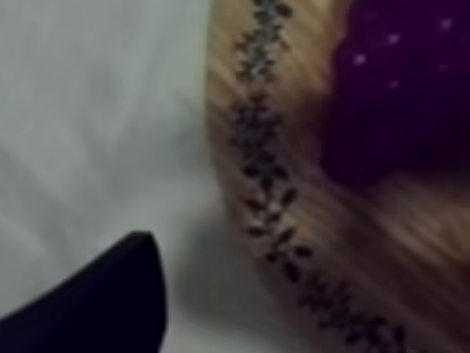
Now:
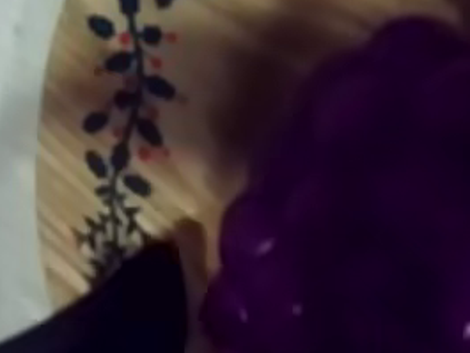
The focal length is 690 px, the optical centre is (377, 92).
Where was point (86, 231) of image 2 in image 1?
[241, 41]
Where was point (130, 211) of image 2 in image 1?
[275, 28]
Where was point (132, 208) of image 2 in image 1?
[277, 25]
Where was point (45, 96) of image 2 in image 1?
out of view
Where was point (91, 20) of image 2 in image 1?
out of view
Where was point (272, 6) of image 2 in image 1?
out of view
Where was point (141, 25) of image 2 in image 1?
out of view
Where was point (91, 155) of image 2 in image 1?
out of view
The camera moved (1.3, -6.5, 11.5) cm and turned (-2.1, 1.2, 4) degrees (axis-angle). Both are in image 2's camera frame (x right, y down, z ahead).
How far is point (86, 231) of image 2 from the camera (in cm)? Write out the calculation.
In image 1: (241, 41)
Lens distortion: too large to triangulate
Depth by eye ≈ 17.1 cm
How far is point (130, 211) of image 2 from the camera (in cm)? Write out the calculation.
In image 1: (275, 28)
Lens distortion: too large to triangulate
Depth by eye ≈ 16.9 cm
